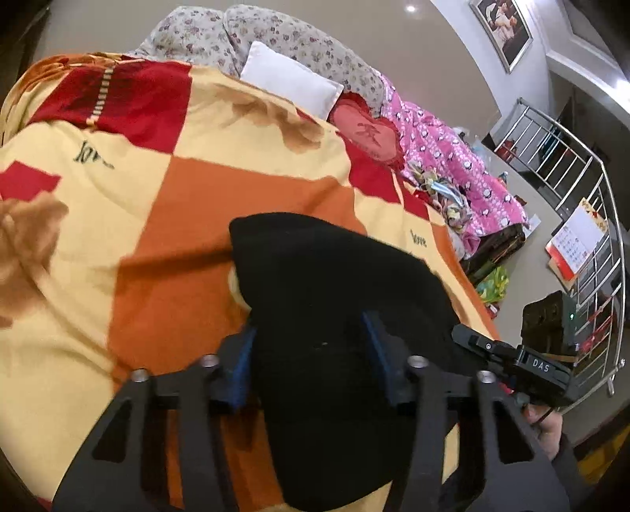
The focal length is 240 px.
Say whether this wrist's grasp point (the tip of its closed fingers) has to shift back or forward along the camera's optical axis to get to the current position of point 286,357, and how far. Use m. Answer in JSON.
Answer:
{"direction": "back", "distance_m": 0.030}

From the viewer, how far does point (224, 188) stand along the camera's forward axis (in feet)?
0.668

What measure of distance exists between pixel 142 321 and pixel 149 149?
184mm

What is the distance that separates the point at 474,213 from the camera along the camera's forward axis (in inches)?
36.85

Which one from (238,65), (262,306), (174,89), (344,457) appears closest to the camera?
(344,457)

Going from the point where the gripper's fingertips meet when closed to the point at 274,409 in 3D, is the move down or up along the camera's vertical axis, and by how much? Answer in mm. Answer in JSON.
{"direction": "down", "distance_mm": 32}

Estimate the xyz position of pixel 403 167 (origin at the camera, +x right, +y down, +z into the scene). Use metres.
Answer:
(0.429, -0.422, 1.020)

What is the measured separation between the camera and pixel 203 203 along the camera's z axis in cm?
18.1

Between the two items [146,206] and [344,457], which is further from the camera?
[146,206]

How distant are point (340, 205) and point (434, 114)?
1.805m

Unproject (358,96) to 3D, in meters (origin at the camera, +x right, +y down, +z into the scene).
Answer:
(0.207, -0.721, 0.895)

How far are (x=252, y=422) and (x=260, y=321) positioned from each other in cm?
5.4

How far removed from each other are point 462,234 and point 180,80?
1.096 metres

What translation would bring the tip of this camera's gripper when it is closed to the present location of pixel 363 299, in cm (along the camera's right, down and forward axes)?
(3.0, -1.1, 0.5)

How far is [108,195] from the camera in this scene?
12.8 cm

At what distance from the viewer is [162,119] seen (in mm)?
209

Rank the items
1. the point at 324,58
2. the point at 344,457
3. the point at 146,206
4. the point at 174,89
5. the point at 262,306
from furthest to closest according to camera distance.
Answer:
the point at 324,58
the point at 174,89
the point at 146,206
the point at 262,306
the point at 344,457

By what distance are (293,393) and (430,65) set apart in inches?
75.01

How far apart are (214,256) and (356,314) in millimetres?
96

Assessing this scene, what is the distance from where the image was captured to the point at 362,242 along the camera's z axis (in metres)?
0.161

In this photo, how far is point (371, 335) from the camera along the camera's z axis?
100mm

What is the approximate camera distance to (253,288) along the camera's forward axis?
0.124 metres

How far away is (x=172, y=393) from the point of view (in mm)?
64

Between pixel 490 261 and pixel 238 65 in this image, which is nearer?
pixel 238 65

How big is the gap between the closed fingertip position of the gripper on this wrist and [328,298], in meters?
0.016

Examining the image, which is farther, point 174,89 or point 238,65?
point 238,65

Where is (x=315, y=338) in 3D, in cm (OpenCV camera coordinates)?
(0.2, 3.7, 11.0)
